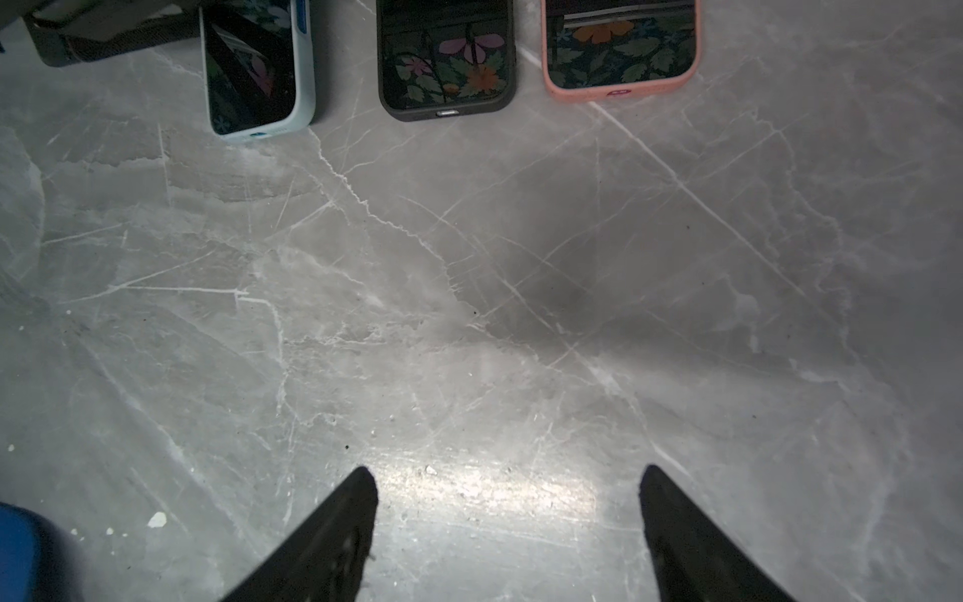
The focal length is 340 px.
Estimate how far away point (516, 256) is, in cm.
17.9
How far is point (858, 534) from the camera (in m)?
0.15
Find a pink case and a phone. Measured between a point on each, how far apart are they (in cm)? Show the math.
Pink case: at (623, 91), depth ≈ 16.5 cm
Phone: at (256, 34), depth ≈ 18.7 cm
Gap in the image plane ≈ 20.2 cm
Depth gap = 18.7 - 16.5 = 2.2 cm
Distance = √(gap in the image plane² + depth gap²) = √(20.2² + 2.2²) = 20.3 cm
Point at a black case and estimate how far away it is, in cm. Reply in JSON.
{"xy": [486, 105], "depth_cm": 17.5}
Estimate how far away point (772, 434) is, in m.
0.16
